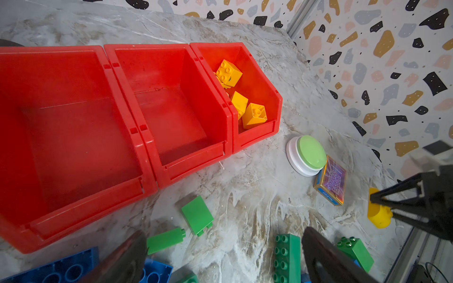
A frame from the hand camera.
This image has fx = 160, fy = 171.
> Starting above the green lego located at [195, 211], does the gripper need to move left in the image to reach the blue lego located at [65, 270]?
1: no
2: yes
2
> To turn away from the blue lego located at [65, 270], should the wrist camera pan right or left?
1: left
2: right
2
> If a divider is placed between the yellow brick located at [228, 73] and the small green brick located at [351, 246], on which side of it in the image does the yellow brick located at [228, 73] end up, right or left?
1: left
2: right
1
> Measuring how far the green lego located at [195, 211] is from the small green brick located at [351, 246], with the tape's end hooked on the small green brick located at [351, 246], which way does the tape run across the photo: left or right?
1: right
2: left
2
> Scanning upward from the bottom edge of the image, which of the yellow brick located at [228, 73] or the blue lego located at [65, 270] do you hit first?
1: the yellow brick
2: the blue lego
2
